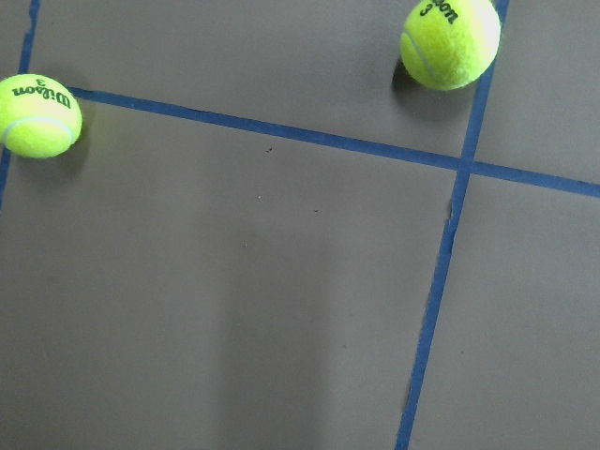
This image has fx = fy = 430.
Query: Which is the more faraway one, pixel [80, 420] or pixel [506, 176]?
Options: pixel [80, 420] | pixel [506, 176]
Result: pixel [80, 420]
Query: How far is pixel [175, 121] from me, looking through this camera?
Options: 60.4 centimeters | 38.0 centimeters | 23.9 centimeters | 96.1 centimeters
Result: 38.0 centimeters
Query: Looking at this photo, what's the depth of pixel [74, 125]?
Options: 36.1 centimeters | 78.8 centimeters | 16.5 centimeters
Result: 36.1 centimeters
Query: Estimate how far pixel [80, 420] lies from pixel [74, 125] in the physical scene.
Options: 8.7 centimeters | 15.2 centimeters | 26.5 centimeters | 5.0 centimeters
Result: 26.5 centimeters
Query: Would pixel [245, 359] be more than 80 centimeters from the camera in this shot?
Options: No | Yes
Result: No
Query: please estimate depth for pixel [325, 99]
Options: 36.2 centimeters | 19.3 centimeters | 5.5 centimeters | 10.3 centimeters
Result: 36.2 centimeters
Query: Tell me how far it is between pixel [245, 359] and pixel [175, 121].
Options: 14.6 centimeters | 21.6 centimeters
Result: 21.6 centimeters
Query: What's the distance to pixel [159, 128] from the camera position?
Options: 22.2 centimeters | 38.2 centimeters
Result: 38.2 centimeters
